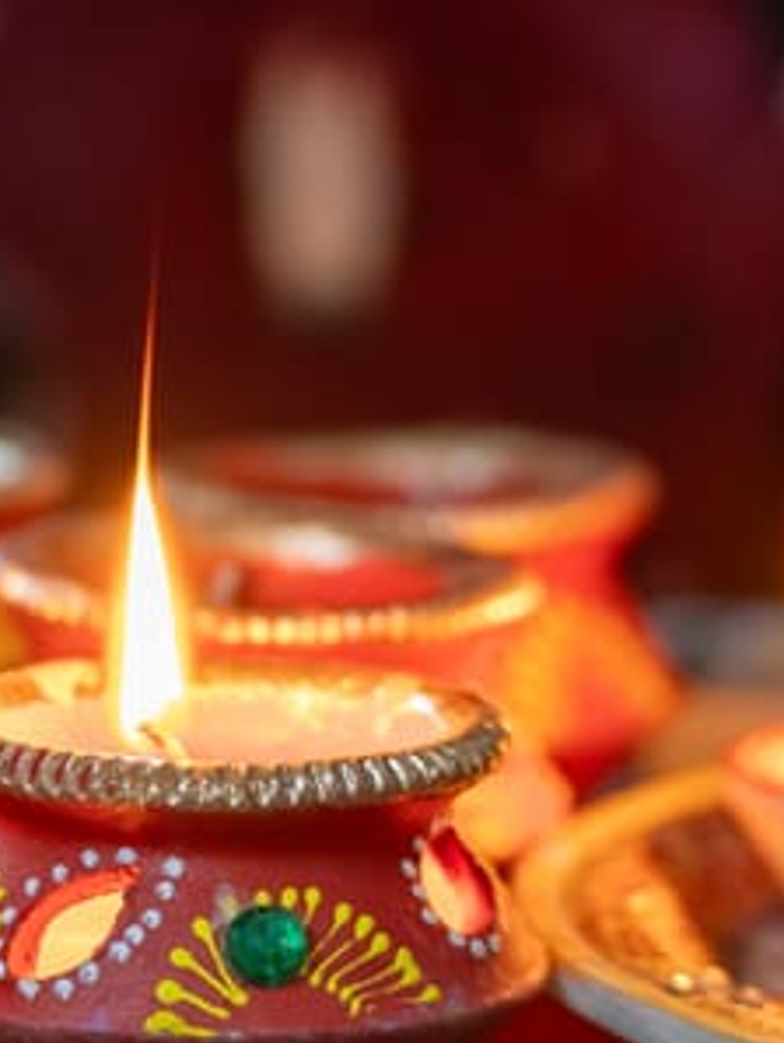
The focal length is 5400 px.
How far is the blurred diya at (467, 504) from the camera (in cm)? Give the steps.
Edges: (177, 449), (617, 768)
Physical size: about 6.6 cm
Size in pixels = sqrt((617 - 177)^2 + (768 - 449)^2) = 543 px
Distance = focal length * physical size / size in pixels = 5400 * 6.6 / 543 = 65.6 cm
